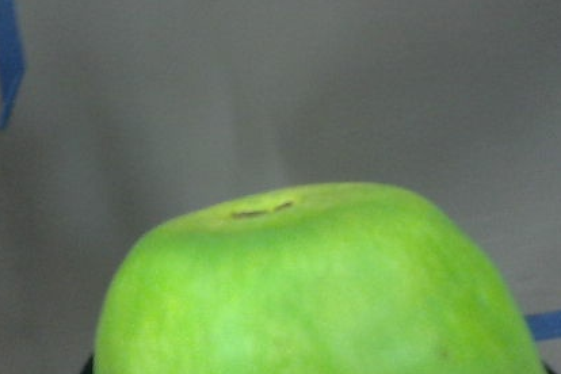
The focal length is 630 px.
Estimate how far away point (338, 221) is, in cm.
14.9
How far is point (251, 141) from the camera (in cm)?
21.0
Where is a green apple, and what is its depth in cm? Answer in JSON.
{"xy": [317, 312], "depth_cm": 12.8}
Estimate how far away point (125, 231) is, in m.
0.214
